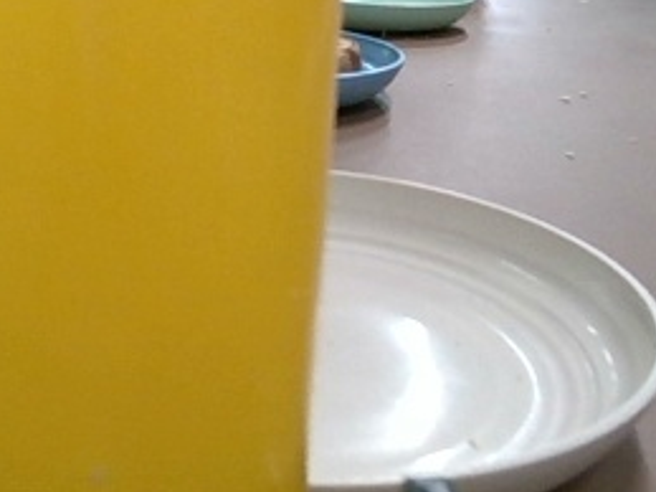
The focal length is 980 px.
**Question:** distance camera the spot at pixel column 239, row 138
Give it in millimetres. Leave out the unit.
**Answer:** 80

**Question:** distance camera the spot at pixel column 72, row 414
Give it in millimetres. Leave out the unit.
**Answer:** 84

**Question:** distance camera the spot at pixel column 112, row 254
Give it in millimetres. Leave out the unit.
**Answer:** 79

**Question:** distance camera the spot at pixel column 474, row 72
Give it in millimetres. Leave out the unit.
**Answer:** 714

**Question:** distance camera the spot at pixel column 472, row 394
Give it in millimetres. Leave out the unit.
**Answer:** 262

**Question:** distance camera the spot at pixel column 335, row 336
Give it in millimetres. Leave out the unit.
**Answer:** 289

